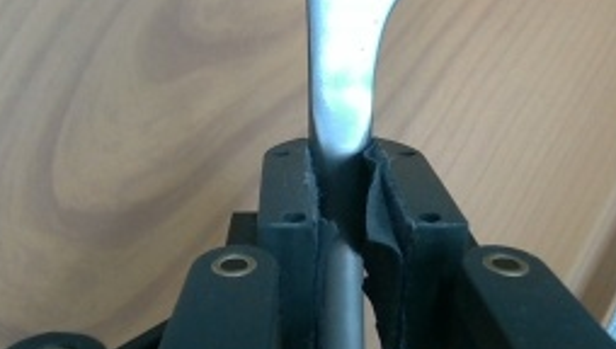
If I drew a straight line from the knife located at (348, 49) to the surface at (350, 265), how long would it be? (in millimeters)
approx 39 mm
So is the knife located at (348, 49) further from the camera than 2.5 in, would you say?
yes
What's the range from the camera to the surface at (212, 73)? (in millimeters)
143 mm, roughly.
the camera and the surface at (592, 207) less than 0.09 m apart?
no
